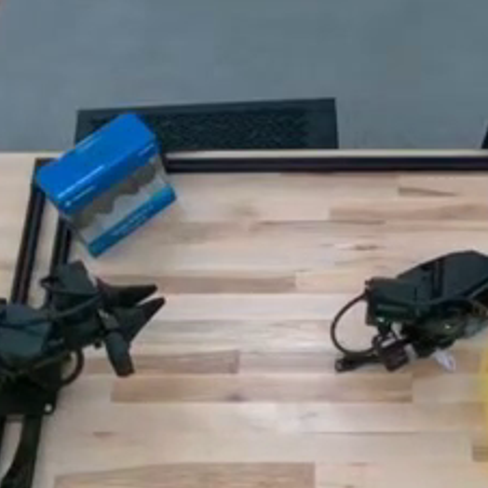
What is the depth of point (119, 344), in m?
0.829
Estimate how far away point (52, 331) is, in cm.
85.2
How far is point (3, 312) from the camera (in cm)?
77.6
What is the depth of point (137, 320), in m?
0.908
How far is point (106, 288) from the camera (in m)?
0.908
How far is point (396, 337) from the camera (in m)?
0.969
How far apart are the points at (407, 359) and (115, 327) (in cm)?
39.4
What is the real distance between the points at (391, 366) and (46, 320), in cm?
45.8
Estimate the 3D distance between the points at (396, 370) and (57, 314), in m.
0.456
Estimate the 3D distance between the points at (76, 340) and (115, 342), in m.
0.069
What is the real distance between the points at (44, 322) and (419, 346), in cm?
50.2
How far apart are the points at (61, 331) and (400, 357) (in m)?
0.448
